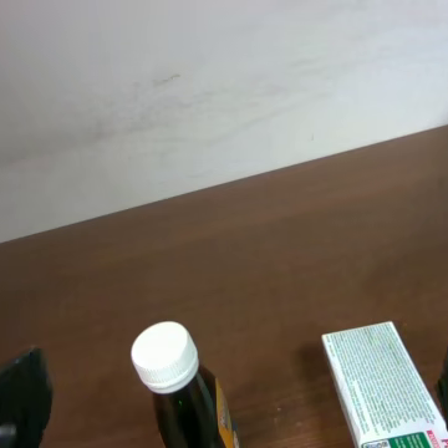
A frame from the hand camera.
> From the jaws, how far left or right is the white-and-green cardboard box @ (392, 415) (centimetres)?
Just about 8.3 centimetres right.
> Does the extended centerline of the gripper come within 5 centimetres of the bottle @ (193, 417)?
No.
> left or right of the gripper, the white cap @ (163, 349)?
left
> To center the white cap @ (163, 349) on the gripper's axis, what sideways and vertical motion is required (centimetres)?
Shift 3.6 centimetres left and 5.2 centimetres down.
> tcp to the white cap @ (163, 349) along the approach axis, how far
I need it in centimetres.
The white cap @ (163, 349): 6.1 centimetres.
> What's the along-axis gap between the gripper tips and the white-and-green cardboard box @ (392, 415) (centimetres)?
8.8 centimetres from the fingertips.
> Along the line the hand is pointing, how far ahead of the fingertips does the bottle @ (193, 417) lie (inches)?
Something like 2.3 inches.
